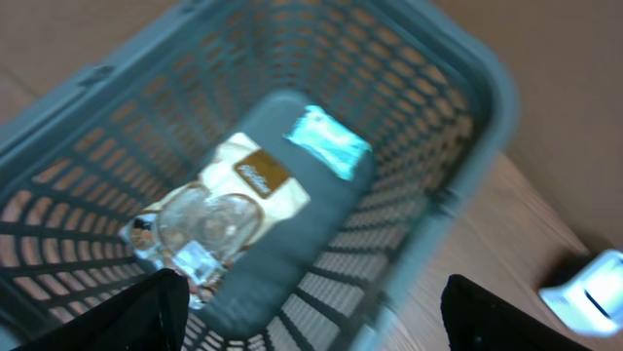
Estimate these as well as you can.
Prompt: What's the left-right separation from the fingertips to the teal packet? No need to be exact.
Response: 14 millimetres right

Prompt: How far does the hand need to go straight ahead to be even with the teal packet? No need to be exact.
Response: Around 413 millimetres

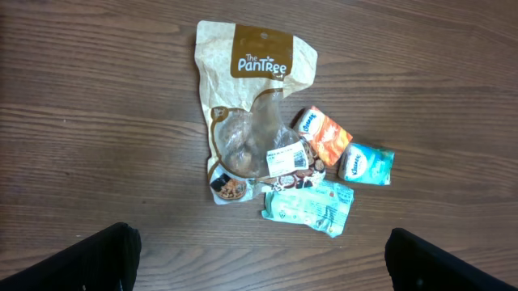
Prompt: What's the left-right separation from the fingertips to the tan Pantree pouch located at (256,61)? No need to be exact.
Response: 4 millimetres left

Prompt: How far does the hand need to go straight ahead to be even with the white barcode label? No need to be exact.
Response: Around 200 millimetres

